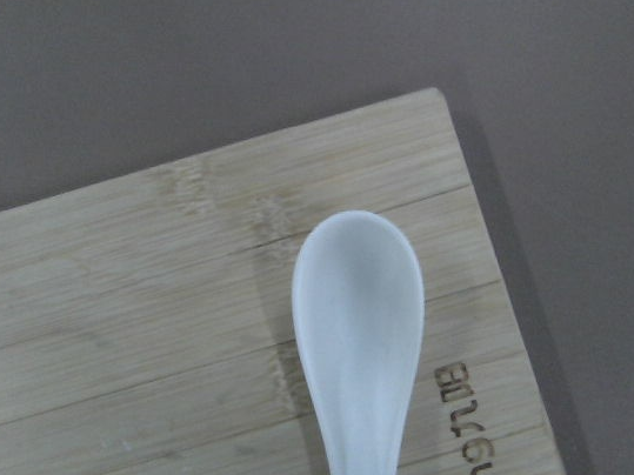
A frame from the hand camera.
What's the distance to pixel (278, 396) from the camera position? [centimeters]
roughly 16.3 cm

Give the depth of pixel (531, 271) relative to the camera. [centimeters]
roughly 18.2 cm

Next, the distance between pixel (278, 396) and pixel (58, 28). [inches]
roughly 5.8 in

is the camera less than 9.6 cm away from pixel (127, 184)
no

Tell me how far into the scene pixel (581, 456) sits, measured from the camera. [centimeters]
roughly 17.5 cm

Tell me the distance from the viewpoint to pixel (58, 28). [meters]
roughly 0.195 m

